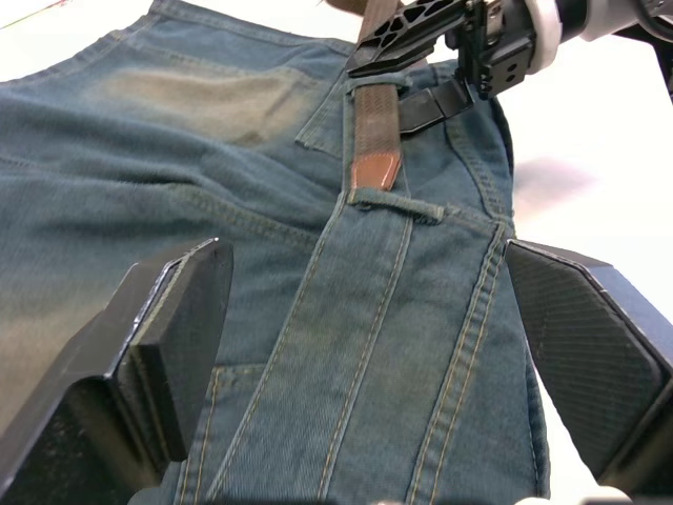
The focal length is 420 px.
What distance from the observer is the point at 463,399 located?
189 mm

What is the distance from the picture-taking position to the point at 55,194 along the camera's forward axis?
23.0 centimetres

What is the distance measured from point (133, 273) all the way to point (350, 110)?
230 millimetres

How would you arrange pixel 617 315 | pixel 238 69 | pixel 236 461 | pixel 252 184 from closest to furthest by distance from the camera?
1. pixel 617 315
2. pixel 236 461
3. pixel 252 184
4. pixel 238 69

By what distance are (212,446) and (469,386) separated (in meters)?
0.120

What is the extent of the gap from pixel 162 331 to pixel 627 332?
2.75 inches

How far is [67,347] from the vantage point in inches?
2.40

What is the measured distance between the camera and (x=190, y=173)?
250mm

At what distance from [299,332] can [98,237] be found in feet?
0.401

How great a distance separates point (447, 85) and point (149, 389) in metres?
0.260

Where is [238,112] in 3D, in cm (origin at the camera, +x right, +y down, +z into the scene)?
(-7.3, -10.3, 30.6)

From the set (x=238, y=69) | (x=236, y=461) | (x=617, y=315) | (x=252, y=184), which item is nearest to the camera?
(x=617, y=315)

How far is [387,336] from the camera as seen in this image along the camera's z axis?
20.6 cm

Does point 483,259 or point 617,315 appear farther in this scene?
point 483,259

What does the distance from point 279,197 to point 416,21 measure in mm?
119

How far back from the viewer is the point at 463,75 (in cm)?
25.3

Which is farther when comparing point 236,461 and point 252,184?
point 252,184

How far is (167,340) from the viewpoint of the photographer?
0.202 feet

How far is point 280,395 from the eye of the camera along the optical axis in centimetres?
19.5

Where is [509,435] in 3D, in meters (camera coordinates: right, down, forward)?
(0.077, 0.082, 0.182)

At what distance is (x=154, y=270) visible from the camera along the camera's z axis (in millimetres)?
73

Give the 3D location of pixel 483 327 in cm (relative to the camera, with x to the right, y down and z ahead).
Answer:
(7.4, 3.8, 20.8)
